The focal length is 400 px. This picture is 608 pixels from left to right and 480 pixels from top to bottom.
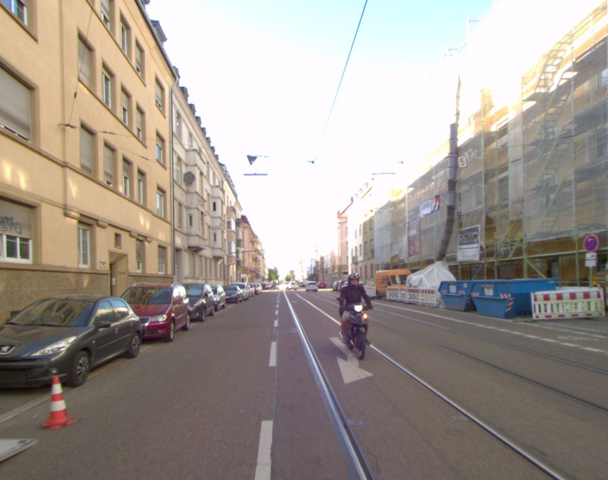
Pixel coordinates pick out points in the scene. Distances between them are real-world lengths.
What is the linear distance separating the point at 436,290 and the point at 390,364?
15.8 m

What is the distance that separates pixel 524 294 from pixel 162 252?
1947 cm

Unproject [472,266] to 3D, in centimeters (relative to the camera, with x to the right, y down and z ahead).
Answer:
(1135, 188, 2761)

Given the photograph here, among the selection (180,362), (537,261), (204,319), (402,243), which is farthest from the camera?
(402,243)

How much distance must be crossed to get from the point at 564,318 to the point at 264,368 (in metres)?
11.6

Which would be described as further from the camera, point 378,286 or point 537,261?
point 378,286

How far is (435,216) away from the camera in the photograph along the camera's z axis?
2905 centimetres

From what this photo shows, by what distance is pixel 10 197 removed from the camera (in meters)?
10.8

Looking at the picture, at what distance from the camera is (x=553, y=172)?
19.8 meters

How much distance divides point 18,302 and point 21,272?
2.61ft

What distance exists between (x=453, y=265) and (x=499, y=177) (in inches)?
279

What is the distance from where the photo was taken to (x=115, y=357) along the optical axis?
7.73 metres

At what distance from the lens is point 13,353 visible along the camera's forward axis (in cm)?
570

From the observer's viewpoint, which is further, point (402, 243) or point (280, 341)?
point (402, 243)

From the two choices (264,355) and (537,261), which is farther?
(537,261)

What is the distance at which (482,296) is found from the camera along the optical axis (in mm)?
17452

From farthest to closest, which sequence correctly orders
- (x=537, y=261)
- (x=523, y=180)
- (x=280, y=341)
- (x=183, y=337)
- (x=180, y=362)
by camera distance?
(x=537, y=261) > (x=523, y=180) > (x=183, y=337) > (x=280, y=341) > (x=180, y=362)

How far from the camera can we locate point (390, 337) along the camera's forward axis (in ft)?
36.7

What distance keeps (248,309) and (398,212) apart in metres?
21.2

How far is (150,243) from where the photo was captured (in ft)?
72.0

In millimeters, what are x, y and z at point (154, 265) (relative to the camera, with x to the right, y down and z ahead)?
(-8412, 1475, 22386)

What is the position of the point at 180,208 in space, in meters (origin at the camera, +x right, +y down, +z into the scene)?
(-8.96, -2.19, 29.34)

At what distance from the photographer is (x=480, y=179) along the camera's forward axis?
75.1ft
